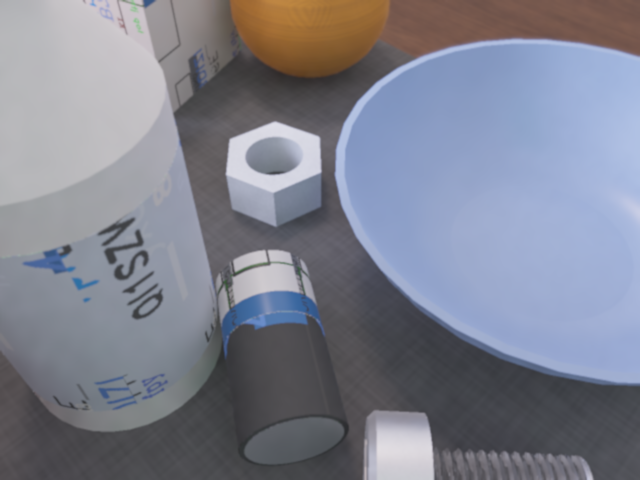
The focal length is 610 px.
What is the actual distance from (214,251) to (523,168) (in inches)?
5.53

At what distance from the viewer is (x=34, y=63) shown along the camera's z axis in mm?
117

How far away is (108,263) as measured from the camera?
14.2 cm

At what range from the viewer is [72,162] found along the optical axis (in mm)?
122

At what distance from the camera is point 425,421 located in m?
0.16

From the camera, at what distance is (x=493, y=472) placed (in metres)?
0.16

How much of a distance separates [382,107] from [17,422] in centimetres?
17.4

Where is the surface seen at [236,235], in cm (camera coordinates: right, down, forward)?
(-3.5, -0.2, 25.2)

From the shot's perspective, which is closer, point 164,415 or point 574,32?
point 164,415

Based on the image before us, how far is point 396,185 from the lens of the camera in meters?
0.24

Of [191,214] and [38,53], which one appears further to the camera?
[191,214]

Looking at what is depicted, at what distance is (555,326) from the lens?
0.711ft

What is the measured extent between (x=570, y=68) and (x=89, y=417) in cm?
23.5

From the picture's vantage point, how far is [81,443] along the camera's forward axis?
0.19m

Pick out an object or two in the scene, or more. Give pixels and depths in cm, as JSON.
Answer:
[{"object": "nut", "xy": [274, 156], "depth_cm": 27.1}, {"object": "bowl", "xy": [508, 199], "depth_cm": 25.9}]

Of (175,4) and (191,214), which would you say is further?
(175,4)

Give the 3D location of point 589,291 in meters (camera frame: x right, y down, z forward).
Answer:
(0.101, 0.019, 0.227)

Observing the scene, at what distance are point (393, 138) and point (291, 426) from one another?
12.9 centimetres
